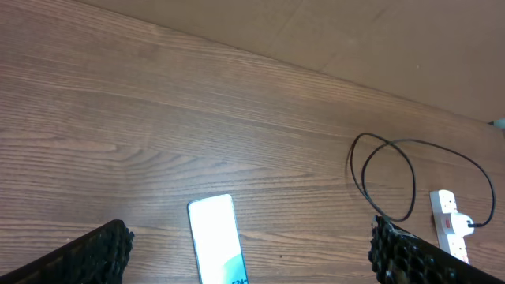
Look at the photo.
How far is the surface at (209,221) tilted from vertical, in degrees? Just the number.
89
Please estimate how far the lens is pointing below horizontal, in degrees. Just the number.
63
